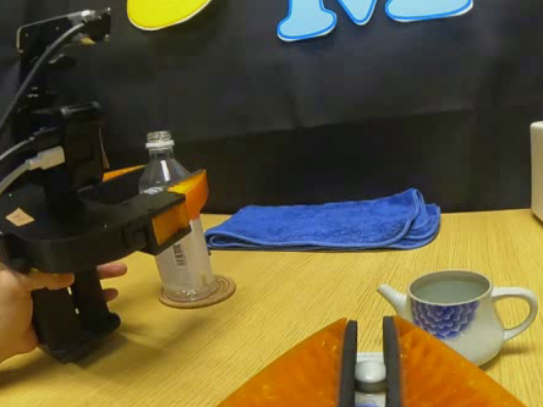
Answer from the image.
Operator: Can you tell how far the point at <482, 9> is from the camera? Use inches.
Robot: 19.4
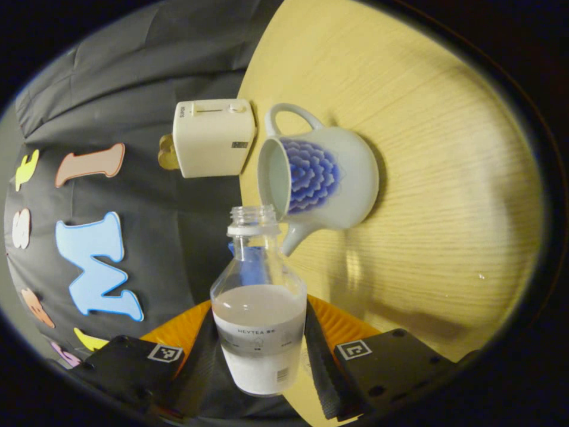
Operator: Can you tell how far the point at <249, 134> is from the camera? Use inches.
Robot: 13.8
